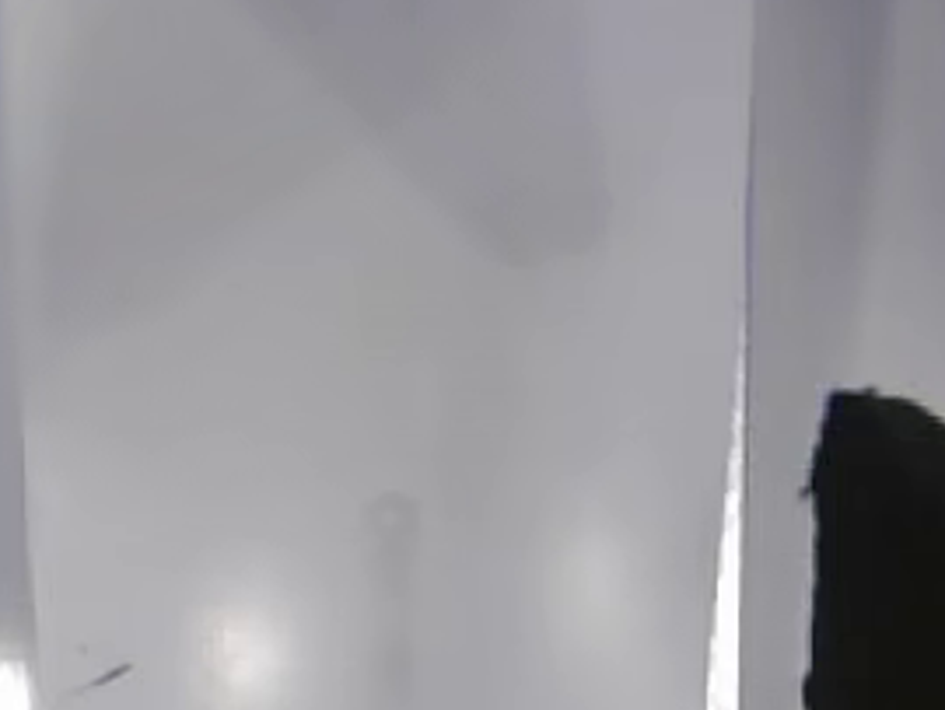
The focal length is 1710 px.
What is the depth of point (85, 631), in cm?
15.5
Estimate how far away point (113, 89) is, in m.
0.138
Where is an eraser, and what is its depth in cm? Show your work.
Pixel: (376, 421)
Opposite edges: (26, 431), (736, 431)
Size in pixels = 736 - 26 = 710 px
Real size: about 6.2 cm
Distance from the camera = focal length * real size / size in pixels = 1710 * 6.2 / 710 = 14.9 cm
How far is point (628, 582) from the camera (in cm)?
15.8
